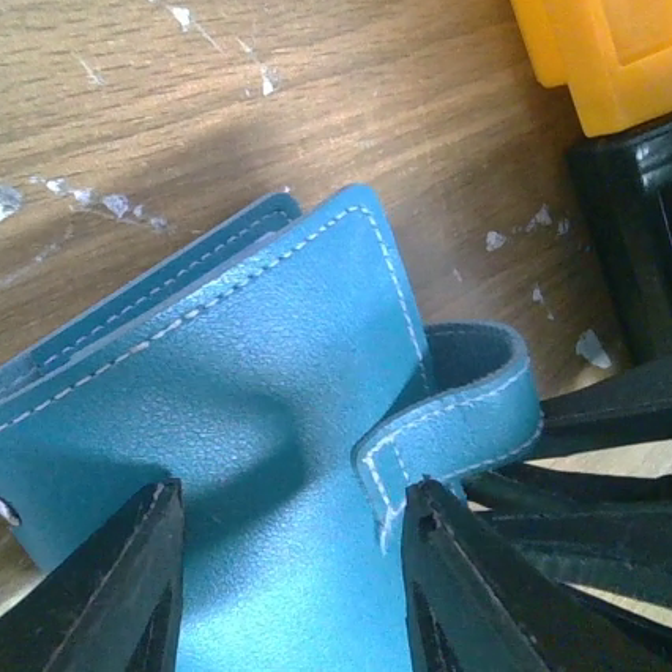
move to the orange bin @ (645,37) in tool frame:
8.1 cm to the right, 6.6 cm up and 8.1 cm forward
